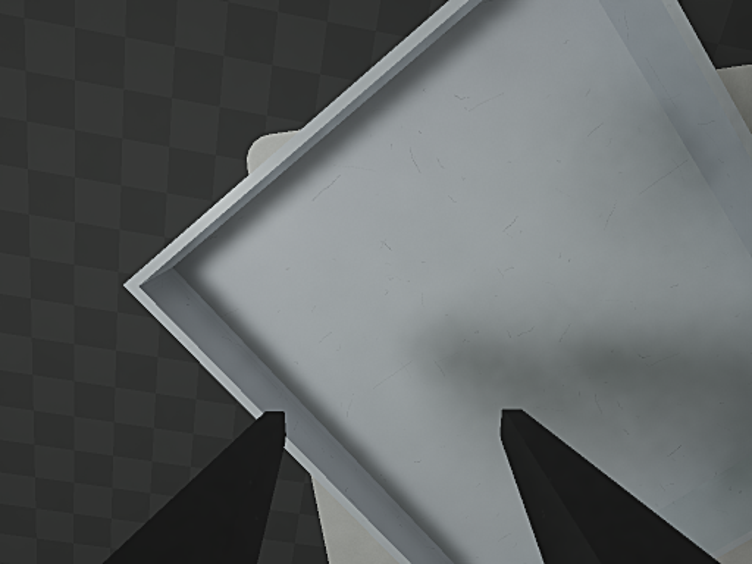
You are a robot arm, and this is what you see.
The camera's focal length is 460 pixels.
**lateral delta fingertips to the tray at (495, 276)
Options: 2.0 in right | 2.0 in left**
2.0 in right

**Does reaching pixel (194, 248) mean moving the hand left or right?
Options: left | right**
left

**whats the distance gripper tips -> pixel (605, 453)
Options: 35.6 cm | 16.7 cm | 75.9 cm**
16.7 cm

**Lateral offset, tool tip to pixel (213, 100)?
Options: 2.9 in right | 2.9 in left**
2.9 in left

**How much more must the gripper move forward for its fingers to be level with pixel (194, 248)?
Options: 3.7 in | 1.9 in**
3.7 in

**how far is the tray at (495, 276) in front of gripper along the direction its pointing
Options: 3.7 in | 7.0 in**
3.7 in

